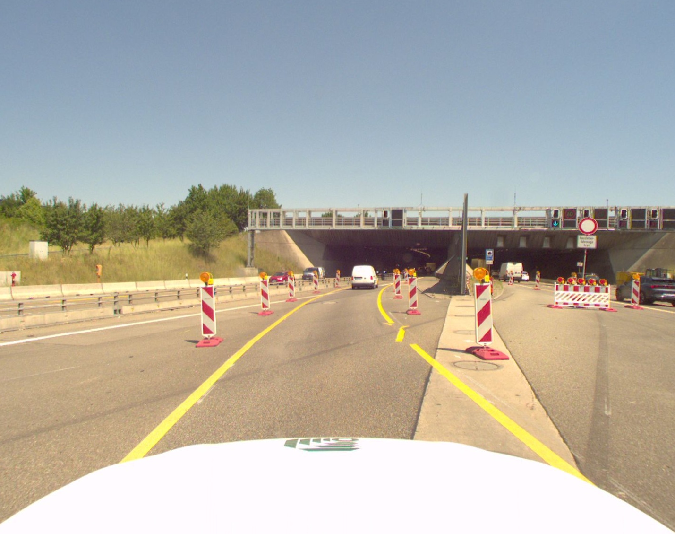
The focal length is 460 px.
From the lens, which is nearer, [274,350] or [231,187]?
[274,350]

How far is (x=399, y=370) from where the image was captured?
273 inches

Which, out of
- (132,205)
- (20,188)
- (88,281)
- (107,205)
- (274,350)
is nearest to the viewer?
(274,350)

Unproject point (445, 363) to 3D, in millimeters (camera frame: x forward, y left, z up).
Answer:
(7442, -1699, -1523)

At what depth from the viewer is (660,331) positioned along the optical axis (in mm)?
12909

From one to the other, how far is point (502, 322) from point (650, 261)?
67106mm

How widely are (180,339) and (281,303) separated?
11760 millimetres

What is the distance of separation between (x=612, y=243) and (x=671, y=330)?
67.0 m

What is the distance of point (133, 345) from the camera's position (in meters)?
9.55

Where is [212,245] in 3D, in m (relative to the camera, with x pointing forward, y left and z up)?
(57.01, 15.96, 2.69)

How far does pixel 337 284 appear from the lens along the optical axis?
41227mm

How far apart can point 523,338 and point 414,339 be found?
244cm

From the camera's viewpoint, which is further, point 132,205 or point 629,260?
point 629,260

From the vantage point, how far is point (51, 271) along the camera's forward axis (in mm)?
34501

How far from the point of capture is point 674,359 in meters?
8.62

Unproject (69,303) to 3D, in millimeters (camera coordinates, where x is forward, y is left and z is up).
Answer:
(14688, 8883, -1188)

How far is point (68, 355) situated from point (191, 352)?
234 centimetres

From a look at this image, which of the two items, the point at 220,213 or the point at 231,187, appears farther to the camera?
the point at 231,187

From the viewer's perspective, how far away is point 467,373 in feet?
22.1

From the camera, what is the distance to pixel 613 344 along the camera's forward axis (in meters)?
10.1

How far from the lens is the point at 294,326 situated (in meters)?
12.6

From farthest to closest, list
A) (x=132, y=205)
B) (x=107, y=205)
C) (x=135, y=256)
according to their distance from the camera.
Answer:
(x=132, y=205), (x=135, y=256), (x=107, y=205)

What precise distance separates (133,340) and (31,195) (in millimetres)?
68716
